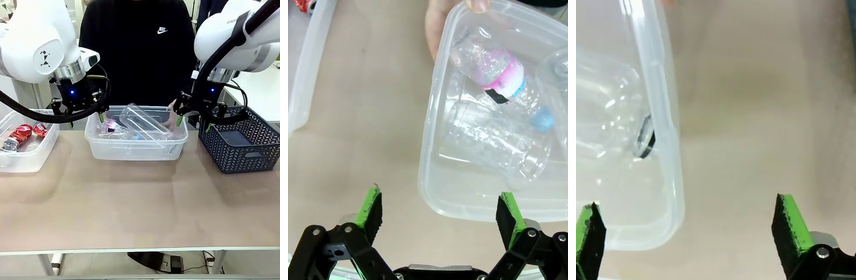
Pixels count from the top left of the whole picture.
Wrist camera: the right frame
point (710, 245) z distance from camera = 40 centimeters
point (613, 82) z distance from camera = 29 centimeters
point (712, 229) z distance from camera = 39 centimeters
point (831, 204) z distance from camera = 35 centimeters
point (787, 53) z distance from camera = 29 centimeters
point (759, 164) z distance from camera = 34 centimeters
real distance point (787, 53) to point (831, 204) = 19 centimeters
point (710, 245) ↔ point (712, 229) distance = 3 centimeters
